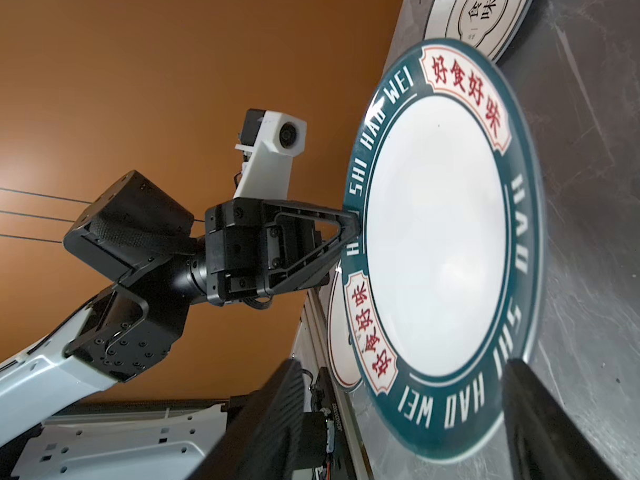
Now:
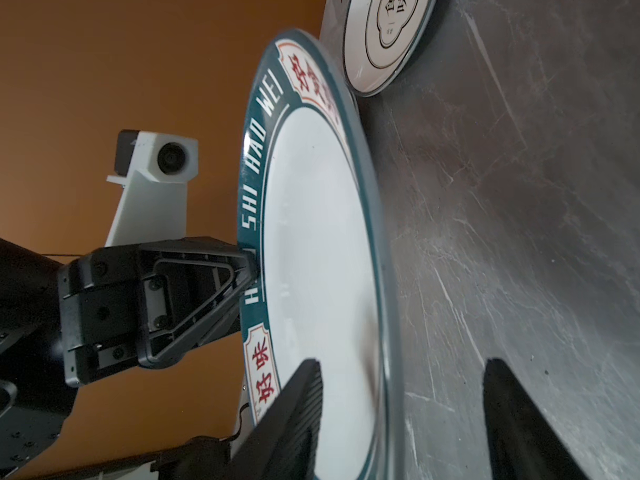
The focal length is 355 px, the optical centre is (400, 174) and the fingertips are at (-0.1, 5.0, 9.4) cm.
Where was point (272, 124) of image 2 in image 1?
[394, 110]
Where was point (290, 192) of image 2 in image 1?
[397, 171]
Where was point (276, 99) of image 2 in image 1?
[403, 89]
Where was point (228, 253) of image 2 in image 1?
[336, 213]
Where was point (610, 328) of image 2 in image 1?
out of view
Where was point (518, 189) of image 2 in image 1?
[601, 203]
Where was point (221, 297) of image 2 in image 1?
[327, 247]
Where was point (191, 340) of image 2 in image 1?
[297, 281]
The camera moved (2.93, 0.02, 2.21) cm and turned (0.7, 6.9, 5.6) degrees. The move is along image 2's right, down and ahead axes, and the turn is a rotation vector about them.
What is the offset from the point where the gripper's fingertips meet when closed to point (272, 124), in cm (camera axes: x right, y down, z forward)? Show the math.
Match in image 1: (394, 110)
Lens distortion: small
Without the rotation = (394, 110) rotated by (-0.7, -6.9, -5.6) degrees = (345, 117)
Disparity in x = 345 - 272 = 73 px
Pixels from centre = 345 - 400 = -55 px
Depth = (focal length * move right - pixels from centre * move ahead) / disparity = (355 * 2.93 - (-55) * 2.21) / 73 = (1040.15 - (-121.55)) / 73 = 1161.7 / 73 = 15.9 cm
Right of the camera = (x - centre x) * depth / focal length = (272 - 400) * 15.9 / 355 = -5.7 cm
Down from the camera = (y - centre y) * depth / focal length = (124 - 174) * 15.9 / 355 = -2.2 cm
From the fingertips = (right, down, depth) - fingertips = (-5.7, -2.2, 15.9) - (-0.1, 5.0, 9.4) = (-5.6, -7.2, 6.5) cm
Would closing now pinch that exact spot? no
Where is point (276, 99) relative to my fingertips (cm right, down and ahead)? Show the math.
Match in image 1: (403, 89)
Lens distortion: small
Without the rotation = (403, 89) rotated by (-0.7, -6.9, -5.6) degrees = (352, 95)
Disparity in x = 352 - 276 = 76 px
Pixels from centre = 352 - 400 = -48 px
Depth = (focal length * move right - pixels from centre * move ahead) / disparity = (355 * 2.93 - (-48) * 2.21) / 76 = (1040.15 - (-106.08)) / 76 = 1146.23 / 76 = 15.1 cm
Right of the camera ≈ -5.3 cm
Down from the camera ≈ -3.0 cm
From the fingertips = (right, down, depth) - fingertips = (-5.3, -3.0, 15.1) - (-0.1, 5.0, 9.4) = (-5.2, -8.0, 5.7) cm
Would closing now pinch that exact spot? no
